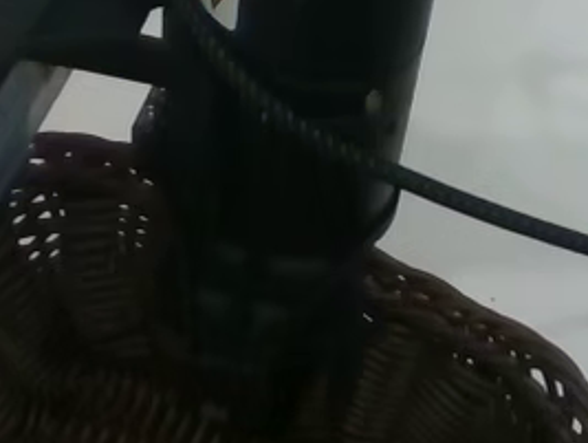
Q: I need to know which of the point at (197, 120) and the point at (390, 325) is farther from the camera. Reply in plain English.
A: The point at (390, 325) lies farther out.
Q: What's the z-distance of the point at (434, 91) from the camera, in cm? No need to be exact. Reply in plain English.
A: 58 centimeters from the camera.
Q: Quick check: how far is the point at (434, 91) from the point at (197, 120), in cm? No need to be exact. Reply in plain English.
A: I get 24 centimeters.
Q: Is the point at (375, 419) more remote from the camera than the point at (529, 71)?
A: No
Q: depth from camera for the point at (84, 197)
Answer in cm. No need to be exact. Reply in plain English.
A: The camera is 47 centimeters from the point at (84, 197).
Q: What's the distance from my viewpoint to the point at (386, 435), in cm? No need to be exact. Reply in plain English.
A: Roughly 48 centimeters from the viewpoint.
Q: The point at (390, 325) and the point at (375, 419): distance, in cm? No need to be exact. Reply in plain English.
A: Roughly 5 centimeters in a straight line.
Q: Measure how far the point at (84, 197) and the point at (386, 435) are from each other. Answer in cm. No need to be exact. Reply in plain English.
A: They're about 13 centimeters apart.
